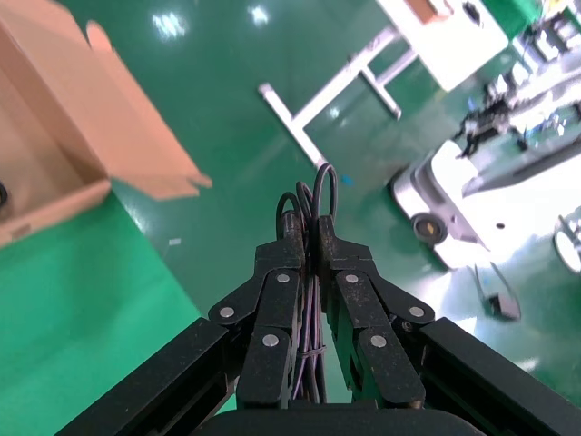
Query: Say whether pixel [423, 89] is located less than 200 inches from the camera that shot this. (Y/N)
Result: Y
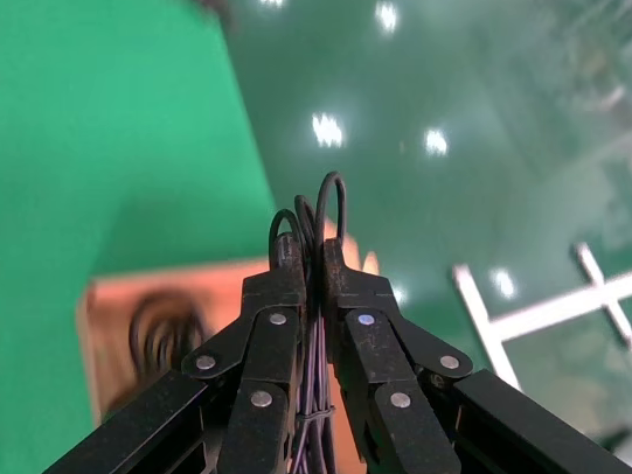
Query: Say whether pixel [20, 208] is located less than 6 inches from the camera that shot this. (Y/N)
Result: N
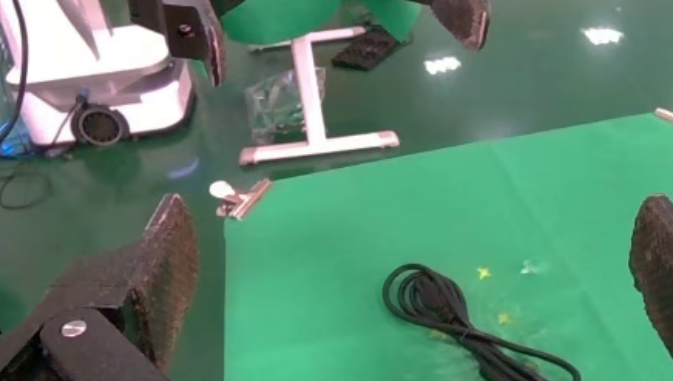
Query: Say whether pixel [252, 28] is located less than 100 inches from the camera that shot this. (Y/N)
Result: Y
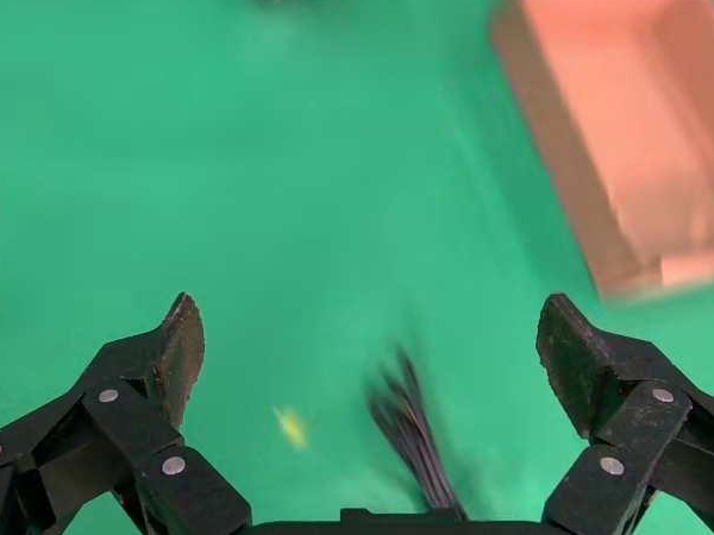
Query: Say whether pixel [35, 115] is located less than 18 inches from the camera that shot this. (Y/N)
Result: Y
